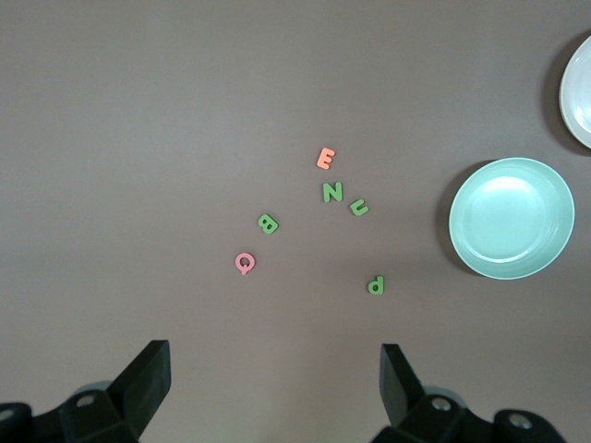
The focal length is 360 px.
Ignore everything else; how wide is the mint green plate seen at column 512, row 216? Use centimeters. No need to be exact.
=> 20 cm
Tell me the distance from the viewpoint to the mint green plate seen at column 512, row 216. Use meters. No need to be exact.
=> 0.59 m
